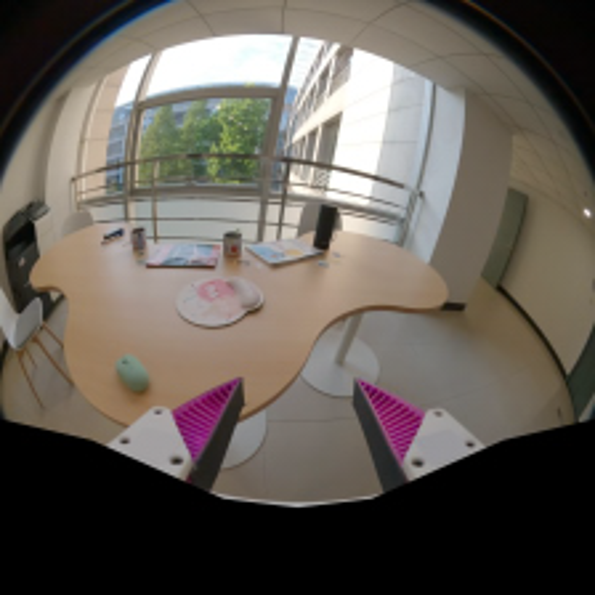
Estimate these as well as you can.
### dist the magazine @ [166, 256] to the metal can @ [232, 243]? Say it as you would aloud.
Two hundred seventy-three millimetres

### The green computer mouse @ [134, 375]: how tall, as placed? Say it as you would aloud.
Thirty-two millimetres

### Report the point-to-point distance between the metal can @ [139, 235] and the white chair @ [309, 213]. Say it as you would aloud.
One thousand two hundred forty millimetres

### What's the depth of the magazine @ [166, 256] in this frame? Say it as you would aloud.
Seven hundred eighty-seven millimetres

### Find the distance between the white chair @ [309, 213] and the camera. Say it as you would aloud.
One thousand six hundred ninety-four millimetres

